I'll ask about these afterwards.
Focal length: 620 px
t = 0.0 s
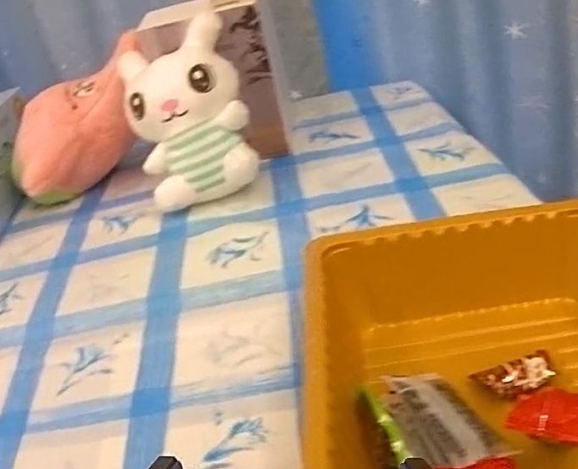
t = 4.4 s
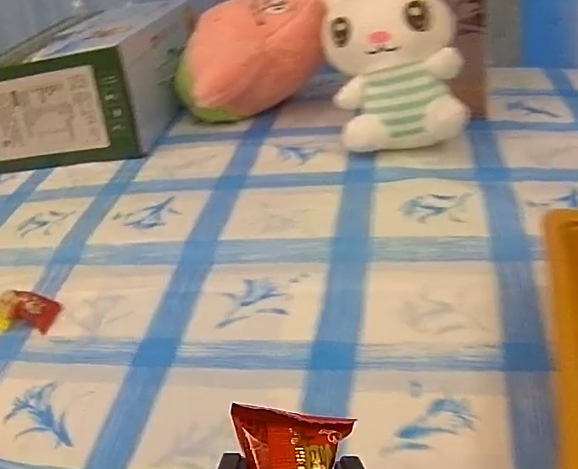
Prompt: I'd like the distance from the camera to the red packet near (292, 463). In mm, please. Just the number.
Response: 134

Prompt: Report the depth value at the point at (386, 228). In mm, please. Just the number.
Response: 483

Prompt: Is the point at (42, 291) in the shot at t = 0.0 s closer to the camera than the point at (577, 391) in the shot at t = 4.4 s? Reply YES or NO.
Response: NO.

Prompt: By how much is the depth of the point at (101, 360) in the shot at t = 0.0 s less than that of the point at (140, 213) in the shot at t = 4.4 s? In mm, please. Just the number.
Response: 78

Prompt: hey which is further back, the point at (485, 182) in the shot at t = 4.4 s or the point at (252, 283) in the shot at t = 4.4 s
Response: point at (485, 182) in the shot at t = 4.4 s

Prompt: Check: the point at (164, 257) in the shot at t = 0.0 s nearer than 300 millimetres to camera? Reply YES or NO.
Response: NO.

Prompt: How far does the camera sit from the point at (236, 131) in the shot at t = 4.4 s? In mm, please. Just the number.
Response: 689

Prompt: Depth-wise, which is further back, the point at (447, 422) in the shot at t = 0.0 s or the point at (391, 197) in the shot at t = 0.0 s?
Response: point at (391, 197) in the shot at t = 0.0 s

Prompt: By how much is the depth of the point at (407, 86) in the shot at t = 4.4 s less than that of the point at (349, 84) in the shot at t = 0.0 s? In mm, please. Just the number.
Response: 356

